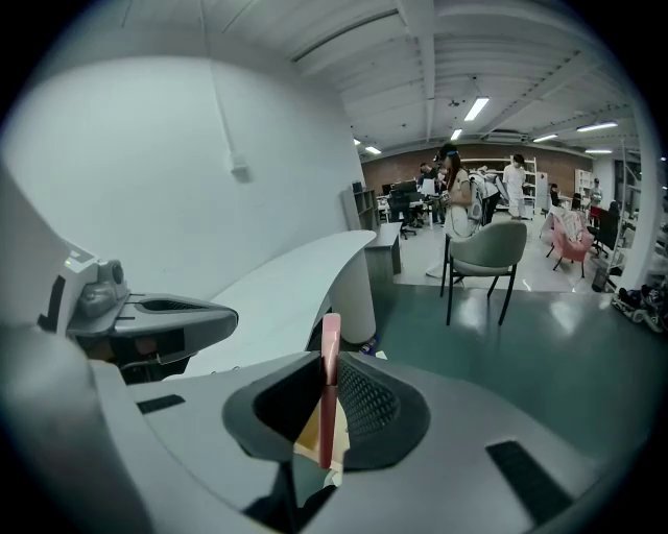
- So how far away from us is point (x=204, y=155) in this picture? A rough figure will do.
- 2 feet
- So how far away from us is point (x=327, y=220) in this picture? A rough figure will do.
- 5 feet
- So how far away from us is point (x=400, y=339) in this picture? A rough figure will do.
- 3 feet
